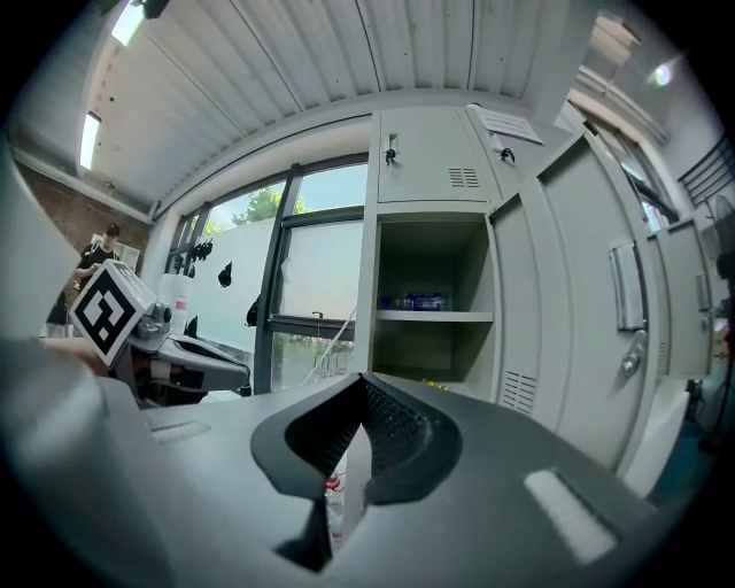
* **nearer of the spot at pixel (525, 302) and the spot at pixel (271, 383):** the spot at pixel (525, 302)
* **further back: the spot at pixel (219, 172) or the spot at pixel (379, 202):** the spot at pixel (219, 172)
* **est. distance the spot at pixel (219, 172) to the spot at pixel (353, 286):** 2149 mm
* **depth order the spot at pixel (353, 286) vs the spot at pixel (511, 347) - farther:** the spot at pixel (353, 286)
